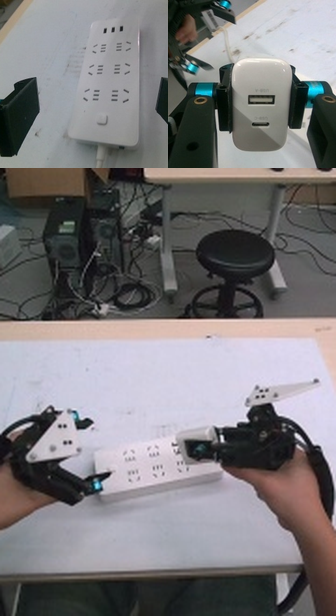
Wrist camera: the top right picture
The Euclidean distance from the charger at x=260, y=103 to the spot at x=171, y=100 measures 164.4 centimetres.
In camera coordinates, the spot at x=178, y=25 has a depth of 22.0 centimetres.
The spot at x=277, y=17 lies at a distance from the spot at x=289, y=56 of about 18.5 centimetres.
